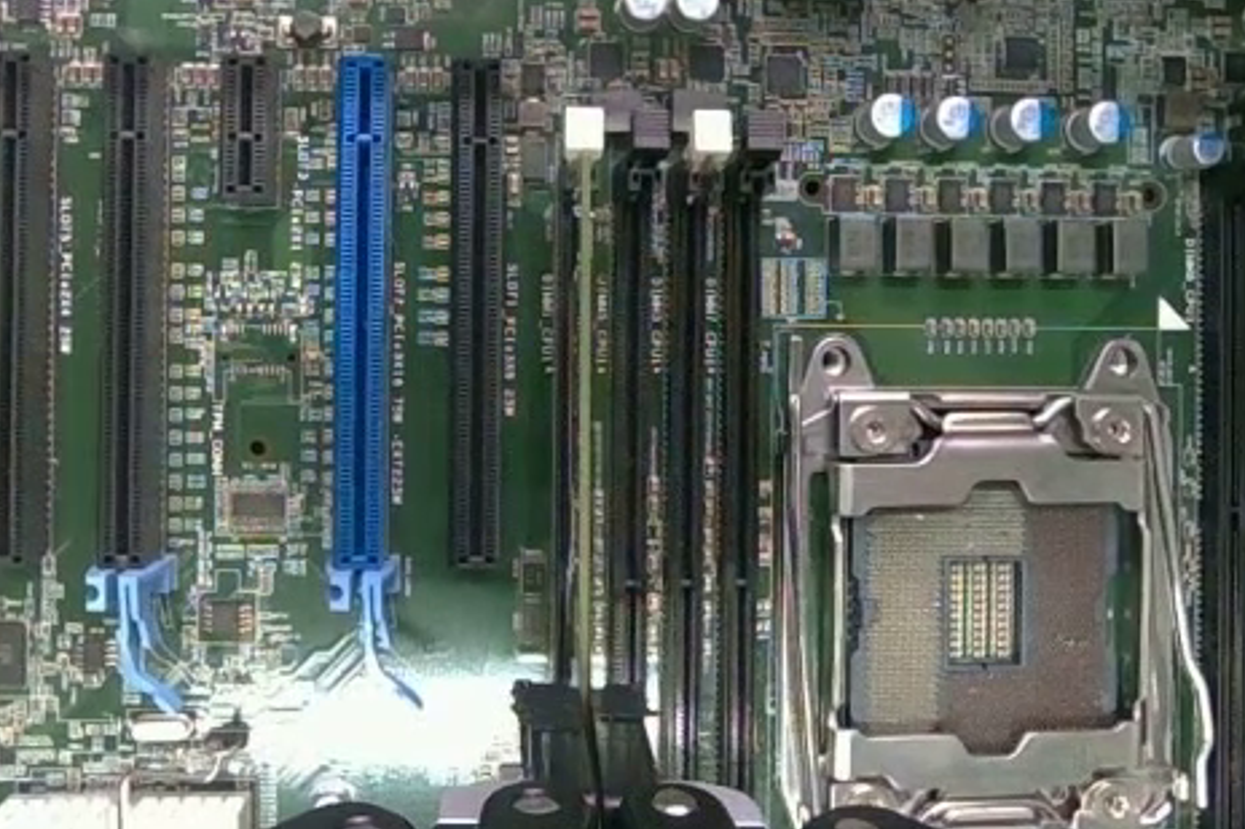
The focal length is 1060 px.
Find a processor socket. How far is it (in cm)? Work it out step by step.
Pixel: (994, 596)
Edge pixels: (777, 603), (1187, 611)
Span in the image = sqrt((1187 - 777)^2 + (611 - 603)^2) = 410 px
Physical span: about 8.0 cm
Depth = focal length * physical span / span in the image = 1060 * 8.0 / 410 = 20.7 cm
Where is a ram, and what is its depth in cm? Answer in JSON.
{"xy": [580, 580], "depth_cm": 19.1}
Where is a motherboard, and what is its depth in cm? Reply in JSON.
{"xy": [293, 344], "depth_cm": 19.6}
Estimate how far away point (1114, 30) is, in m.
0.205
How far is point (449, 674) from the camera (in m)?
0.196
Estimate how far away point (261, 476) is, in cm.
19.5
